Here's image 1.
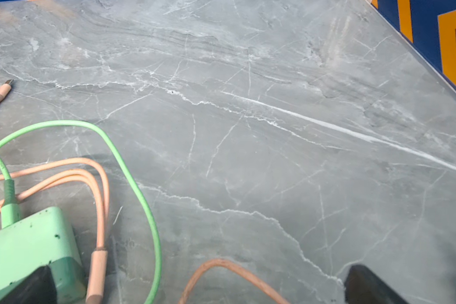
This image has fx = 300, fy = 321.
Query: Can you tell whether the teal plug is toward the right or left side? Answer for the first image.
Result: left
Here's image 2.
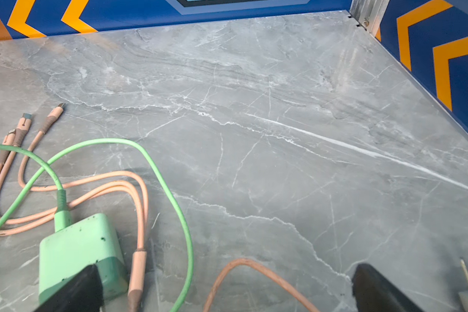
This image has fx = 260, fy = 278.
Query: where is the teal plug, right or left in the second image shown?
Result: left
